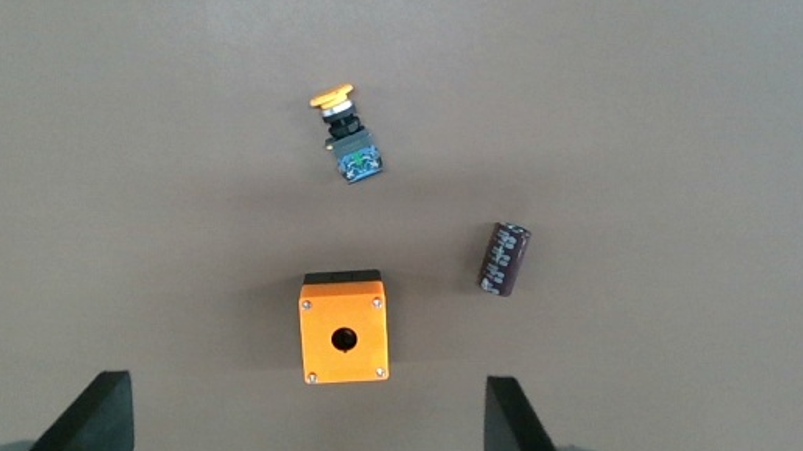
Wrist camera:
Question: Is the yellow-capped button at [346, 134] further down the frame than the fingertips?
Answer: no

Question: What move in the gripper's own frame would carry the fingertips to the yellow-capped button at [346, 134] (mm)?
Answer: 8 right; 50 up; 360 forward

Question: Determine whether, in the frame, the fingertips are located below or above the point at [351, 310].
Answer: below

